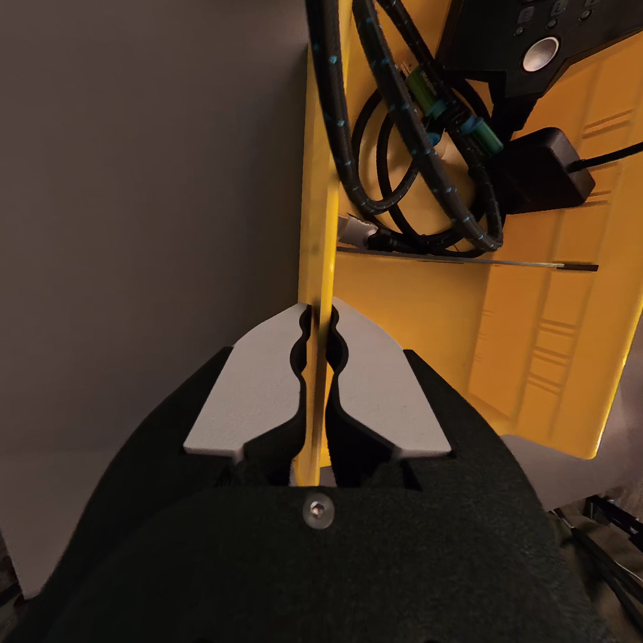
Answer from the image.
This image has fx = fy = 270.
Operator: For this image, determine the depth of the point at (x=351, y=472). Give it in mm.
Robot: 224
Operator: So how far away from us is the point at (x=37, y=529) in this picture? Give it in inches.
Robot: 7.6
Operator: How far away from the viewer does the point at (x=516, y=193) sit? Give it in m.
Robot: 0.202
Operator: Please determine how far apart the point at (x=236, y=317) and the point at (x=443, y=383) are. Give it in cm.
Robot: 15.6
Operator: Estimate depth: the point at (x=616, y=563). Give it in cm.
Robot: 39.6
